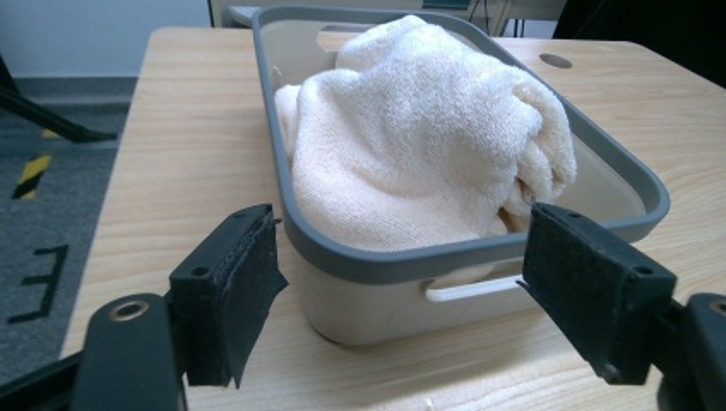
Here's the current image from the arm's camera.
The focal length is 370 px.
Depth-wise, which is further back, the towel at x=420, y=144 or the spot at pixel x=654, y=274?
The towel at x=420, y=144.

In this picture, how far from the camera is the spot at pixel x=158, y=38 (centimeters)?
Roughly 43.0cm.

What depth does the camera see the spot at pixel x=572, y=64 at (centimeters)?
Roughly 55.0cm.

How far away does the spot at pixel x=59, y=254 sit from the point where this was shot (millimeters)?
Roughly 871mm.

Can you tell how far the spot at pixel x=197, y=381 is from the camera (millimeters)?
Roughly 71mm.

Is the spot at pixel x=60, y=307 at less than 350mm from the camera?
Nope.

